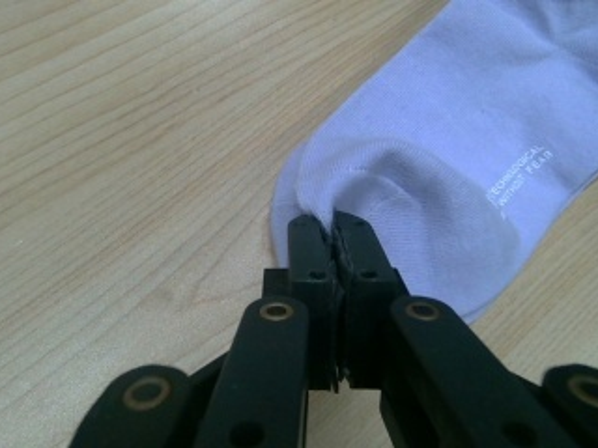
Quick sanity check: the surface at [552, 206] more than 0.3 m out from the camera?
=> no
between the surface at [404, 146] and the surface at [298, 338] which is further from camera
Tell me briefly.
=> Farther: the surface at [404, 146]
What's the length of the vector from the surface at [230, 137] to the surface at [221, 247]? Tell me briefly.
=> Estimated: 0.043 m.
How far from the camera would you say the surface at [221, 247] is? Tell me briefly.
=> 0.134 m, roughly.
